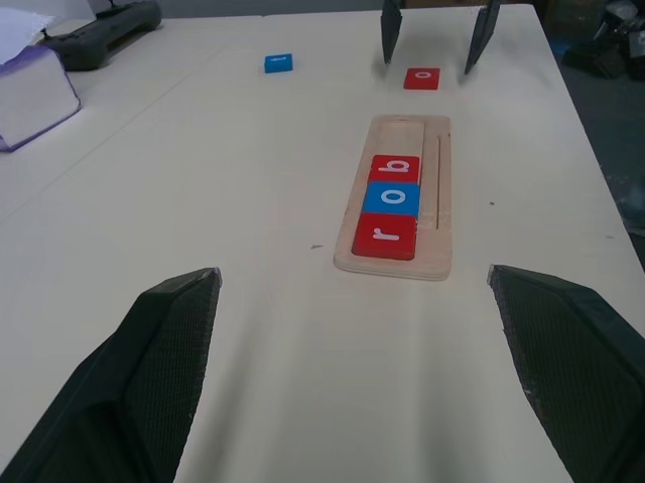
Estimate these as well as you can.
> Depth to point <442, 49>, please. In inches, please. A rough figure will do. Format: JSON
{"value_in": 19}
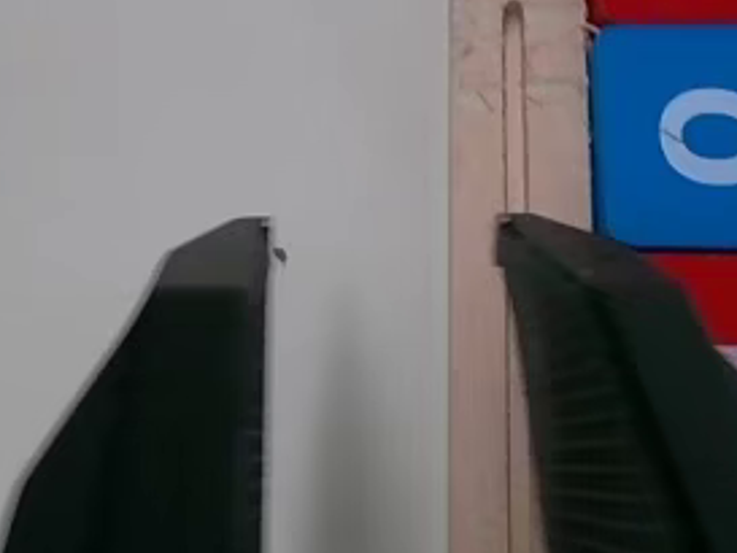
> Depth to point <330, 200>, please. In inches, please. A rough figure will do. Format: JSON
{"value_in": 6}
